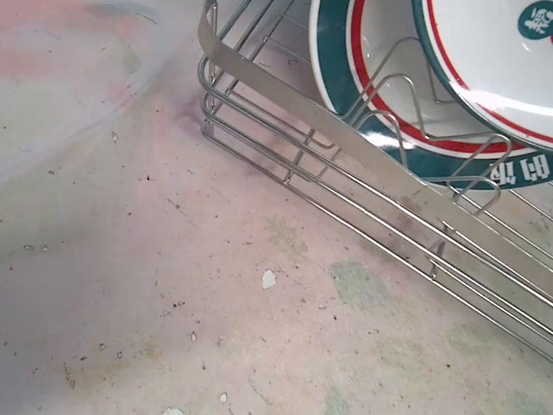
Give me the depth of the surface at column 115, row 254. Measure in centimetres. Roughly is fine. Answer in a sentence. Answer: The distance between the camera and the surface at column 115, row 254 comes out to 27cm.
How much depth separates the surface at column 1, row 362 from the surface at column 93, row 114 (centimetres)? Roughly is fine. Answer in a sentence. Answer: Along the optical axis, the surface at column 93, row 114 lies beyond the surface at column 1, row 362 by 7cm.
Work out whether the surface at column 42, row 67 or the surface at column 154, row 337 is the more distant one. Answer in a sentence. Answer: Between the surface at column 154, row 337 and the surface at column 42, row 67, the one that lies farther from the camera is the surface at column 42, row 67.
What is the true 3D distance from the surface at column 42, row 67 to the surface at column 93, row 114 (centimetres)? Roughly is fine. Answer in a sentence. Answer: A straight line from the surface at column 42, row 67 to the surface at column 93, row 114 would be 5cm long.
How far away does the surface at column 275, row 234 sit from the point where this was shot (centimetres)? Roughly is fine. Answer in a sentence. Answer: Measured from the camera, the surface at column 275, row 234 is 31cm away.
What is the distance between the surface at column 484, row 83 and the surface at column 275, row 234, measured point to point (centimetres)? Roughly is fine. Answer in a sentence. Answer: A straight line from the surface at column 484, row 83 to the surface at column 275, row 234 would be 15cm long.
Is the surface at column 484, row 83 more than 14cm from where the picture was taken? Answer: yes
